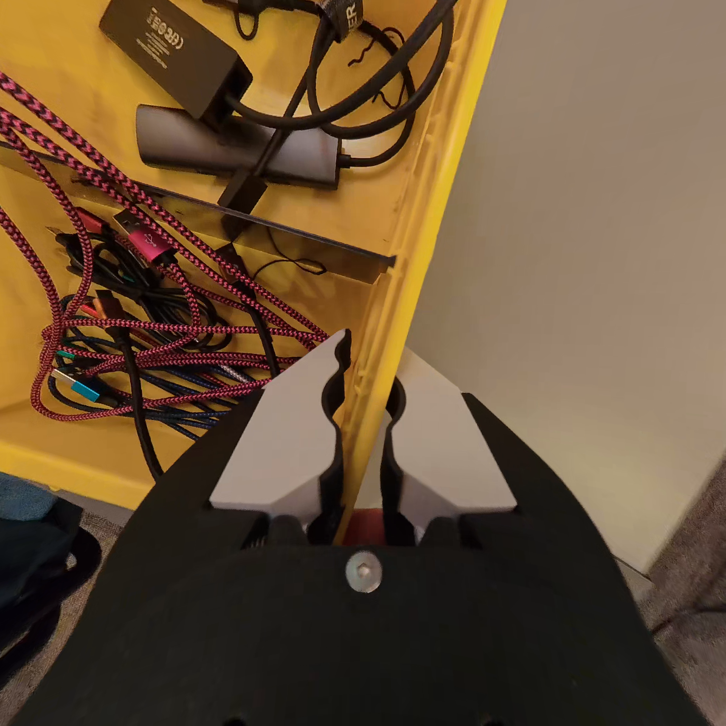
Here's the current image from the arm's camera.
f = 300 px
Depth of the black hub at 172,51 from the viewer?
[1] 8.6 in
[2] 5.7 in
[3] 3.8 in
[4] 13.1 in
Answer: [2]
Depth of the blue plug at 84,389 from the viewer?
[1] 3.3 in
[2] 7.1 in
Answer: [2]
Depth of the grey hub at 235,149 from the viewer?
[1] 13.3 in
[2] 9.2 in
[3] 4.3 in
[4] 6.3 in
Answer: [4]
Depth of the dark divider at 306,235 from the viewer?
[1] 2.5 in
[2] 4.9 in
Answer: [2]
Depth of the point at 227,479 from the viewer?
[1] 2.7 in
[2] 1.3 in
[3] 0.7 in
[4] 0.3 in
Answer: [1]
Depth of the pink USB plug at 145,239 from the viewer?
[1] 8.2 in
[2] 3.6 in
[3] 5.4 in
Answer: [3]
